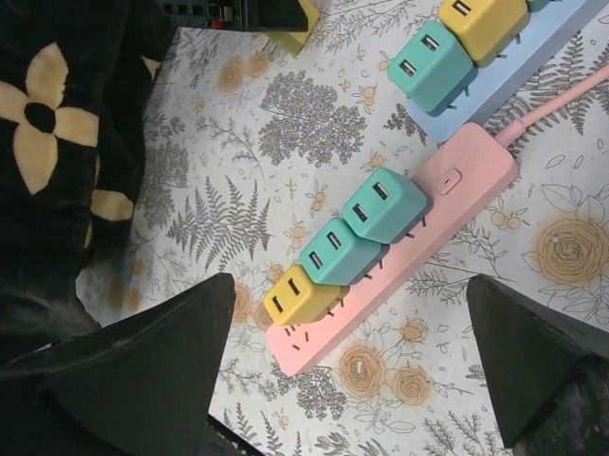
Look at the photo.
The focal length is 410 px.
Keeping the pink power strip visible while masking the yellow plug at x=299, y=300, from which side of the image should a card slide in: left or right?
Left

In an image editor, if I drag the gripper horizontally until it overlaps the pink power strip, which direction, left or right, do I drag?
Right

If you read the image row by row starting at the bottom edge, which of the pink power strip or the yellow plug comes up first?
The yellow plug

